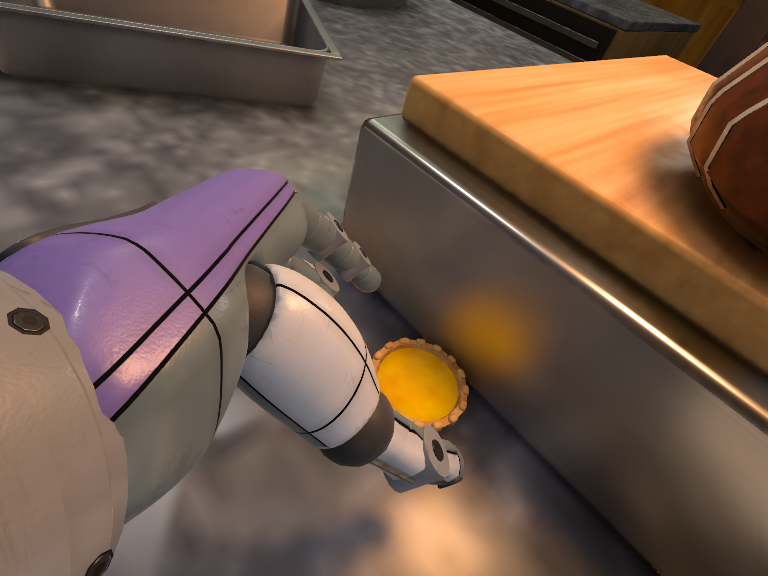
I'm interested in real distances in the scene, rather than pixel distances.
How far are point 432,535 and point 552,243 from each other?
0.138 meters

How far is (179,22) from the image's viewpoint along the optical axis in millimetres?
493

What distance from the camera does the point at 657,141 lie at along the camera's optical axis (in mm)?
234

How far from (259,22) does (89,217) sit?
0.381m

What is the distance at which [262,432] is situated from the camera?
0.197 m

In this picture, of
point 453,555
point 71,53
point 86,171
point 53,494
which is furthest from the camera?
point 71,53

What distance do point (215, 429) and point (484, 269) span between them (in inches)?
6.01

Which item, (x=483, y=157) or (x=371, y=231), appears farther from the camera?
(x=371, y=231)

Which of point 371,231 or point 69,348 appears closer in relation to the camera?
point 69,348

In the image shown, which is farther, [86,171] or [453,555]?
[86,171]

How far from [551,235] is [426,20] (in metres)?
0.829

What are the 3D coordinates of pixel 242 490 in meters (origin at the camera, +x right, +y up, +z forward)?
(-0.060, -0.086, 0.178)

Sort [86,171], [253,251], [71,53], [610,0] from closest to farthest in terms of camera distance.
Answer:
1. [253,251]
2. [86,171]
3. [71,53]
4. [610,0]

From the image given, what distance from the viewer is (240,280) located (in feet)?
0.268

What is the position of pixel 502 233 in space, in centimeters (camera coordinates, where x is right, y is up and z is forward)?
(5.3, 2.4, 18.7)

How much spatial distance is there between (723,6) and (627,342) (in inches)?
245.21

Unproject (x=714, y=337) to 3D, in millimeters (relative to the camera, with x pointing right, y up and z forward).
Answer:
(125, -19, 159)

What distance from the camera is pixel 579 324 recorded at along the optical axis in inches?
6.89

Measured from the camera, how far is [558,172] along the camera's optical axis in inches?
7.07

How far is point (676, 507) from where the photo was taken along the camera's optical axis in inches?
6.79

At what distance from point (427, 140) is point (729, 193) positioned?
0.437ft

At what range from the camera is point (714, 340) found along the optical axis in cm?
15.9

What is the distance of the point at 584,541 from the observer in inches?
7.76
